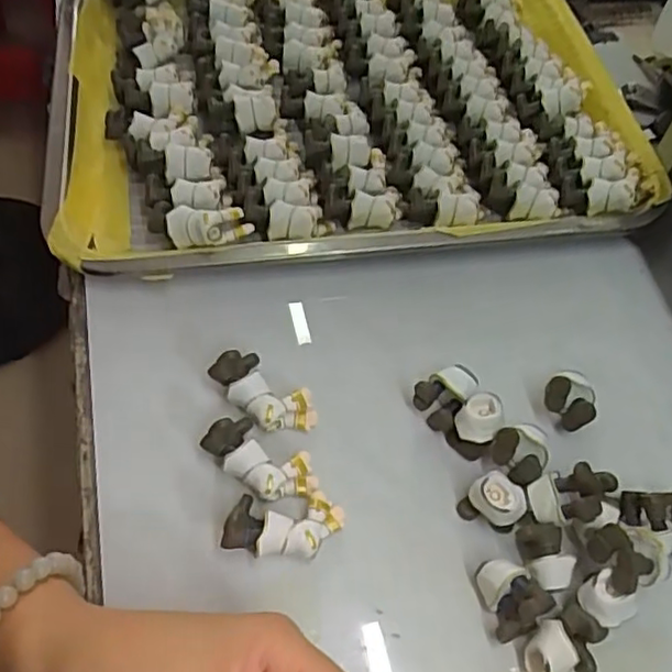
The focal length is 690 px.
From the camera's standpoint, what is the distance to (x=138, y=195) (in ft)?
1.316

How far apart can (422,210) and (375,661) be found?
22.9 centimetres

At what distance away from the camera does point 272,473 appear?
29.3 centimetres

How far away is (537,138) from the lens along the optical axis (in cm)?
41.7

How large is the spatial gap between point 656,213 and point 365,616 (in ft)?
0.898

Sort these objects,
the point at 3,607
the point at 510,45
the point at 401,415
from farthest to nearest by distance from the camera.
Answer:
the point at 510,45 > the point at 401,415 > the point at 3,607

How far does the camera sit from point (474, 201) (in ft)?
1.265

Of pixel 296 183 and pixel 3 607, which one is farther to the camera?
pixel 296 183

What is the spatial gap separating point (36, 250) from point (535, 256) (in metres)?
1.241

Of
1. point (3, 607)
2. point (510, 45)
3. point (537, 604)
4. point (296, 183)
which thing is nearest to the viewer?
point (3, 607)

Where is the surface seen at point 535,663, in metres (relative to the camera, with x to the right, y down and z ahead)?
(0.077, 0.126, 0.263)

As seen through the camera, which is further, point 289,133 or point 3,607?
point 289,133

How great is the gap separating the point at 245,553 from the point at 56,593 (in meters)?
0.076

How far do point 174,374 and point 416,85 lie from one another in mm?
250

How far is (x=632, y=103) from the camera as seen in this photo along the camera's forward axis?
1.522ft

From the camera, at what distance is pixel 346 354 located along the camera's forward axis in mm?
355

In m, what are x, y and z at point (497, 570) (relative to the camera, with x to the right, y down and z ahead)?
(0.065, 0.094, 0.276)

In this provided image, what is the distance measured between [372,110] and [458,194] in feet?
0.287

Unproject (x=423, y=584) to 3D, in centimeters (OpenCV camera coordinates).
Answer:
(3.7, 10.5, 28.9)

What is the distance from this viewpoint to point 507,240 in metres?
0.379

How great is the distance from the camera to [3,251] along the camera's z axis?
1.406m

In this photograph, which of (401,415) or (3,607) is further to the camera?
(401,415)

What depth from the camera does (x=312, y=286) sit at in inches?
15.04
